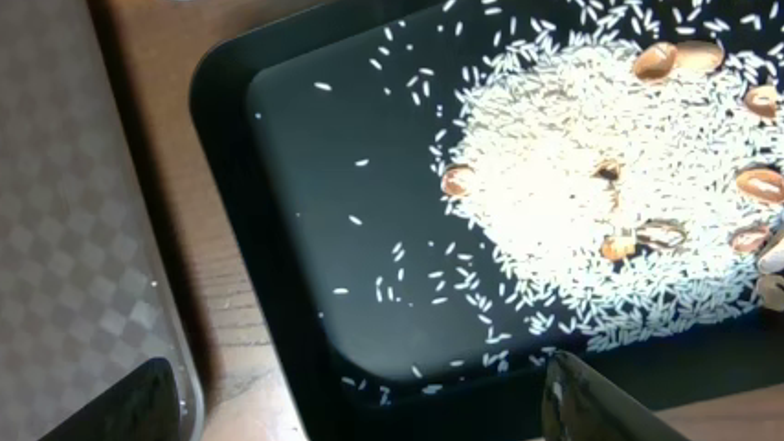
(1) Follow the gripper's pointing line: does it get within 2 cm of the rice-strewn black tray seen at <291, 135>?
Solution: no
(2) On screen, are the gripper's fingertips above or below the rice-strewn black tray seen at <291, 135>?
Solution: below
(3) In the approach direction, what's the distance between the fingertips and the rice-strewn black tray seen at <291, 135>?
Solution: 184 mm
